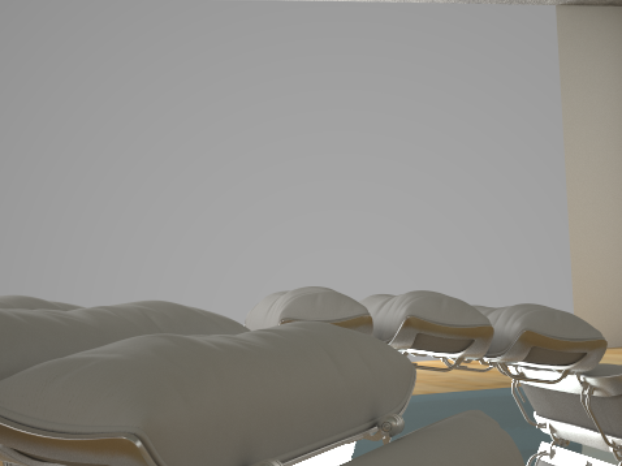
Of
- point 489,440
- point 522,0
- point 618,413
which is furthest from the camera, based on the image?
point 522,0

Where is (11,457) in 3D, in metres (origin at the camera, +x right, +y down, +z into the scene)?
(-0.18, 0.14, 0.69)

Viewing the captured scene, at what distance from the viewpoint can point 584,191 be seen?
8180mm

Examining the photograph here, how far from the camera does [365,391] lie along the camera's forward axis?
1.00m

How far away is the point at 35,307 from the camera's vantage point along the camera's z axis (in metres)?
1.14

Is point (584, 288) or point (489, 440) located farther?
point (584, 288)

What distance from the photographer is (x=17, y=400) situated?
2.20ft

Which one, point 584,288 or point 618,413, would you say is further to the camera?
point 584,288

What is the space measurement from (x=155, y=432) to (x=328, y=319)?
0.85 metres

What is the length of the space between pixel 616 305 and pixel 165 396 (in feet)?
25.7

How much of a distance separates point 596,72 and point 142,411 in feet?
26.3

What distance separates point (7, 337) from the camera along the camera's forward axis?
81 centimetres

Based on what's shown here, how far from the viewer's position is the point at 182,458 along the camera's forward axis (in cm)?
68

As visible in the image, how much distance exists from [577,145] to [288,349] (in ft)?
24.8

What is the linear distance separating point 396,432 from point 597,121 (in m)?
7.57

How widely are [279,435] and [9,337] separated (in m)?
0.20

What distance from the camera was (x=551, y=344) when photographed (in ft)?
5.03

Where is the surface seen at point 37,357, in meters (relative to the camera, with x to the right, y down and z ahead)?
(-0.20, 0.09, 0.83)

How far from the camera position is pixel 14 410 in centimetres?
67

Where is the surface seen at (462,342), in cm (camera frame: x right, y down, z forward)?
(20, 15, 155)

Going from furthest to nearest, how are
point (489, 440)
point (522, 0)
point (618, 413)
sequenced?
1. point (522, 0)
2. point (618, 413)
3. point (489, 440)

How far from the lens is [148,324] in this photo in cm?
101

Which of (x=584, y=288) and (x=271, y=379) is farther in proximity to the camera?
(x=584, y=288)
